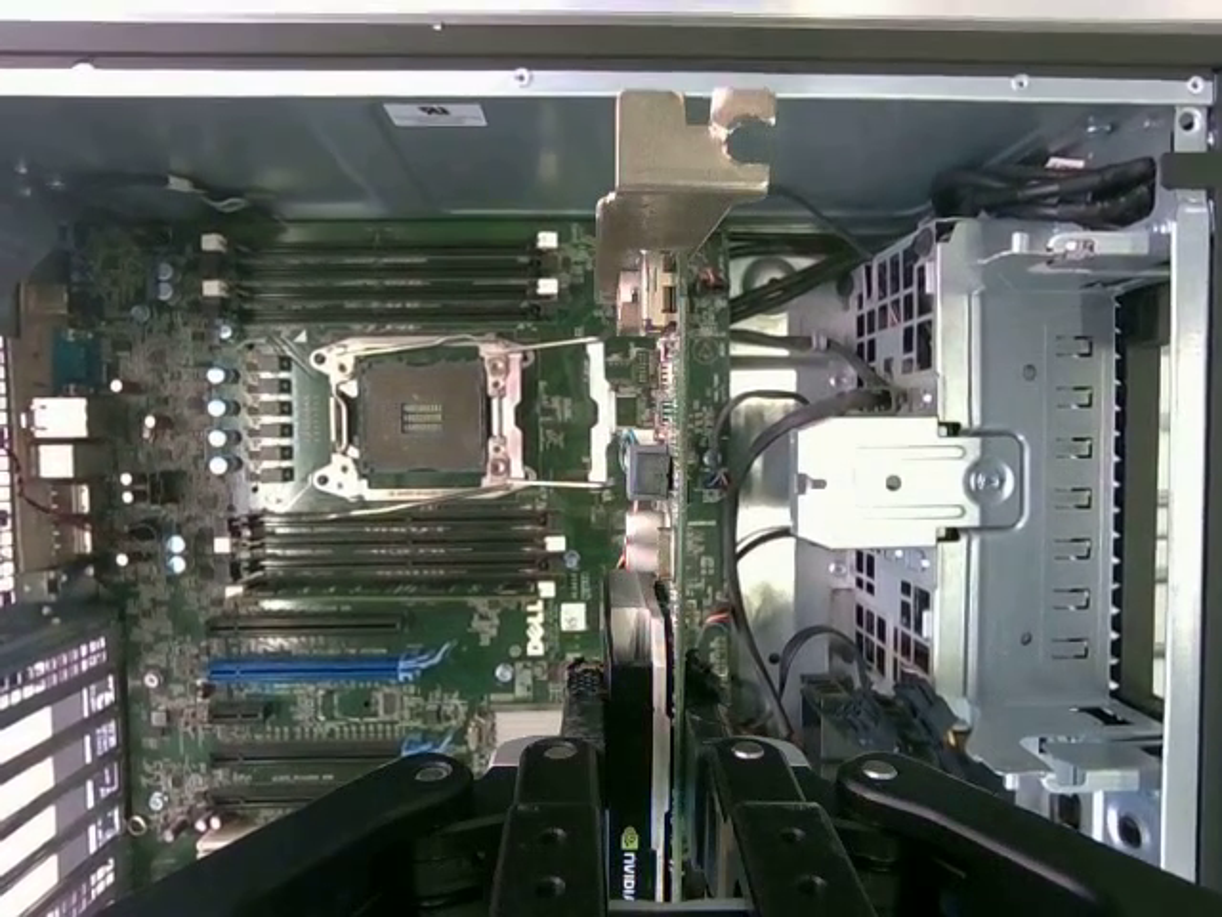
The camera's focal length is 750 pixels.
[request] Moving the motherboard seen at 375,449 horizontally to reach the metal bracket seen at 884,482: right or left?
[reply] right
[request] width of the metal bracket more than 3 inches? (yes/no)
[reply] no
